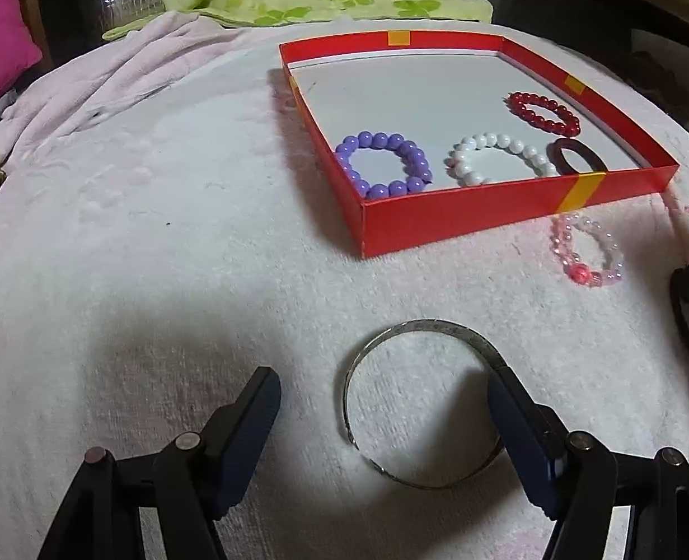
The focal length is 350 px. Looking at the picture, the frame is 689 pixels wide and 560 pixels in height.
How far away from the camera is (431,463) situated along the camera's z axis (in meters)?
0.102

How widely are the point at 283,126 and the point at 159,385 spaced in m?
0.189

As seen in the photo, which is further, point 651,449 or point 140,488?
point 651,449

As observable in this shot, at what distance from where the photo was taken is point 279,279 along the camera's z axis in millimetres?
150

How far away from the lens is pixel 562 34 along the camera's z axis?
0.665 meters

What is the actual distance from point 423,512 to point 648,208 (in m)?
0.241

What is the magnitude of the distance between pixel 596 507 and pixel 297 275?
0.449 ft

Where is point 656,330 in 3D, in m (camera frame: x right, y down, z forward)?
(0.155, 0.025, 0.118)

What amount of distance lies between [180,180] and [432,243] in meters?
0.164

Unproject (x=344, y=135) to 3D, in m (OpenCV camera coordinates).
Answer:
(-0.002, -0.091, 0.203)

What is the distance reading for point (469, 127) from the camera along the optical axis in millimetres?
207

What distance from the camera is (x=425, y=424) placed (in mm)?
110

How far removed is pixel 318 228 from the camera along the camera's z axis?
0.167 m

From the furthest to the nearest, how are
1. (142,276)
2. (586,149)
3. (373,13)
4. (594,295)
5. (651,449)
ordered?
(373,13) → (586,149) → (142,276) → (594,295) → (651,449)

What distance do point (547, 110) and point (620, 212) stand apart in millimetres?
128

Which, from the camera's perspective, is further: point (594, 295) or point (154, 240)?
point (154, 240)

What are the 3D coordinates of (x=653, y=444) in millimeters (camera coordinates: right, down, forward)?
(131, 73, 89)

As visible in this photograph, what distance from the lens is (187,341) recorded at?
0.439ft

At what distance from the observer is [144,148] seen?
0.764 feet

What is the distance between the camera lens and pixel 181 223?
0.177 metres

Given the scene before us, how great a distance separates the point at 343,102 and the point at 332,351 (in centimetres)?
19.1

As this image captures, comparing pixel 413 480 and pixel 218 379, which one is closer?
pixel 413 480

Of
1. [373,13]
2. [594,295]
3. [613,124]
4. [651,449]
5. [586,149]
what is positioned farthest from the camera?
[373,13]
